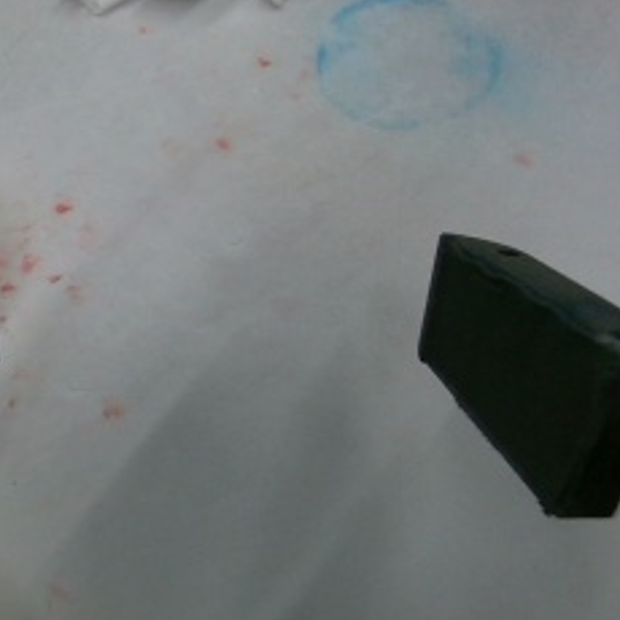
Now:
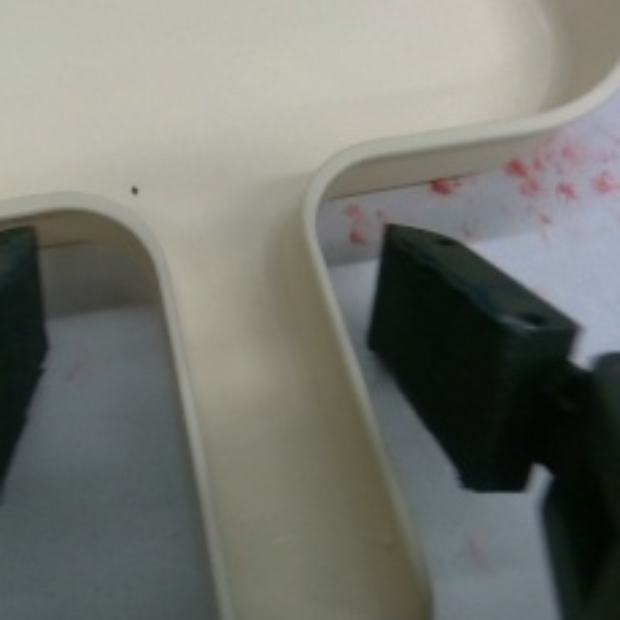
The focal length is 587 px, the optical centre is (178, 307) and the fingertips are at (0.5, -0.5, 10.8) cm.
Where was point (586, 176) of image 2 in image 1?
[15, 268]
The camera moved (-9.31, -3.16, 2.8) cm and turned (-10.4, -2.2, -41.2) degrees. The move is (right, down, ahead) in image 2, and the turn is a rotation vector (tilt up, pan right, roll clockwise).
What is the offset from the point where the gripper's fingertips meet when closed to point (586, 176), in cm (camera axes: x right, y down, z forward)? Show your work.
In image 1: (15, 268)
Lens distortion: small
With the camera's turn undone = (15, 268) rotated by (10.4, 2.2, 41.2) degrees = (136, 73)
Shift in x = 136 - 586 = -450 px
Pixels from centre = 136 - 178 = -42 px
Depth = (focal length · move right - pixels from centre · move ahead) / shift = (587 · (-9.31) - (-42) · 2.8) / (-450) = (-5464.97 - (-117.6)) / (-450) = -5347.37 / (-450) = 11.9 cm
Right of the camera = (x - centre x) · depth / focal length = (586 - 178) · 11.9 / 587 = 8.3 cm
Down from the camera = (y - centre y) · depth / focal length = (176 - 307) · 11.9 / 587 = -2.7 cm
From the fingertips = (right, down, depth) - fingertips = (8.3, -2.7, 11.9) - (0.5, -0.5, 10.8) = (7.8, -2.2, 1.1) cm
Would closing now pinch that exact spot? no
